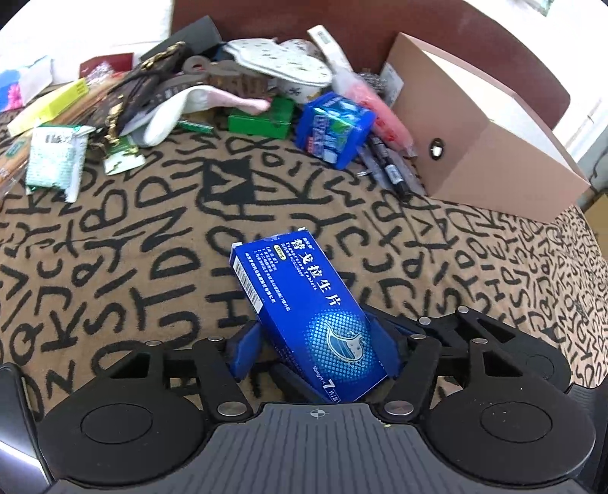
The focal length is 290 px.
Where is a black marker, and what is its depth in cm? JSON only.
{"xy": [376, 146], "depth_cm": 29.7}
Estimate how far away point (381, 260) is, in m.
0.223
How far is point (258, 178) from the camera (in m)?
0.237
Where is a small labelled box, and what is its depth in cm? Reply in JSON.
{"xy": [309, 314], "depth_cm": 14.1}
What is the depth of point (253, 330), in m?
0.122
